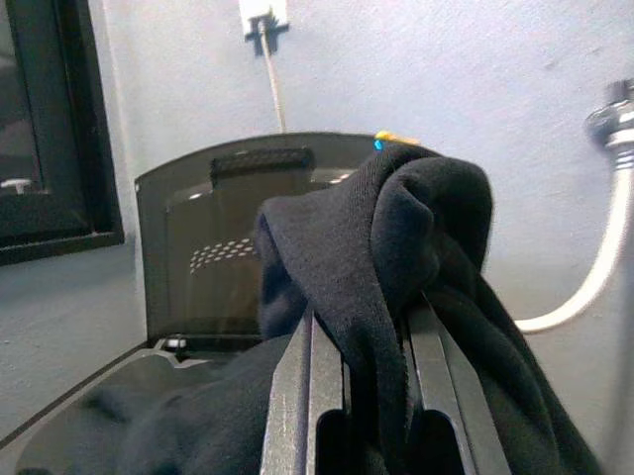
Prompt: Find the distance between point [472, 174] and the camera.
Response: 10.3 cm

Prompt: Tell me if point [8, 377] is farther away than point [389, 189]. (Y/N)
Response: Y

Prompt: What's the camera's distance to point [400, 323]?
Response: 8.5 cm

Prompt: Which is more close to camera, point [439, 353] or point [190, 315]?
Response: point [439, 353]

Prompt: distance camera point [488, 339]
Response: 9.0 cm

Prompt: How distant is point [400, 323] from point [389, 189]?
Response: 2.9 cm

